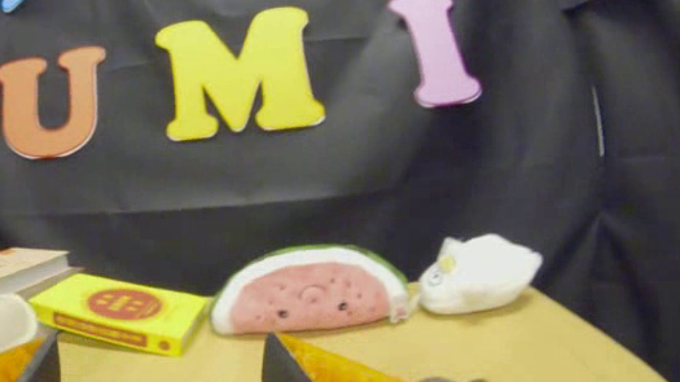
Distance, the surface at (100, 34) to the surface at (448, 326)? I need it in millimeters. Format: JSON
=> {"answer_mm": 1059}
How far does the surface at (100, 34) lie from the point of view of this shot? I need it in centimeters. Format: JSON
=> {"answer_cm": 85.2}
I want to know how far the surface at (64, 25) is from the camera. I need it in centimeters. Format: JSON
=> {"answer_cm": 83.5}
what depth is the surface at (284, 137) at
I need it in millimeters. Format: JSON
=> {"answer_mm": 907}
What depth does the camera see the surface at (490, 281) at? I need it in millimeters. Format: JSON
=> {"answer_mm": 602}
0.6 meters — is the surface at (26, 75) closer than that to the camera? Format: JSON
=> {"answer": false}
